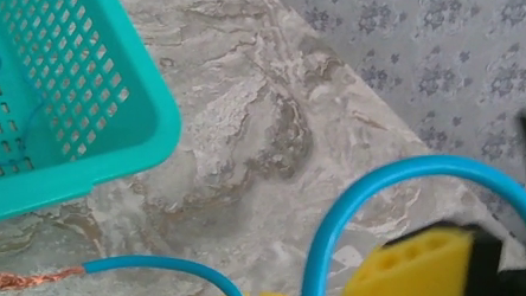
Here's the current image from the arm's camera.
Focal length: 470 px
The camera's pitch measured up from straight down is 47 degrees.
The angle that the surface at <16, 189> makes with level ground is 2 degrees.
